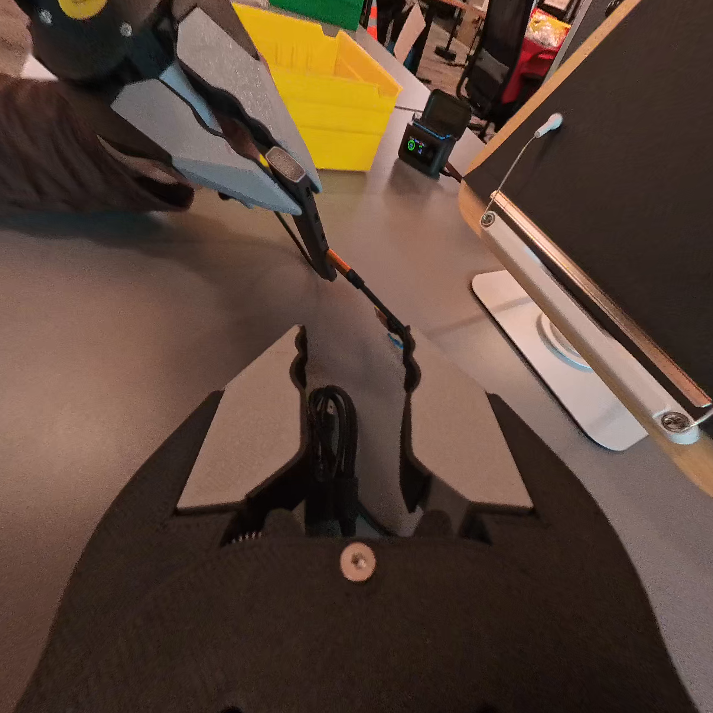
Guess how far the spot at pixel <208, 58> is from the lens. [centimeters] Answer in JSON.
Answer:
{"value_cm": 14.3}
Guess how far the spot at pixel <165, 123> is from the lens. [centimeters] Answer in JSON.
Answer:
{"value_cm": 14.3}
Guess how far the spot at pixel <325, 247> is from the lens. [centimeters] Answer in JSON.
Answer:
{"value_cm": 19.2}
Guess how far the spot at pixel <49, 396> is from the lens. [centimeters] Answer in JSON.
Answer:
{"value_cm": 18.5}
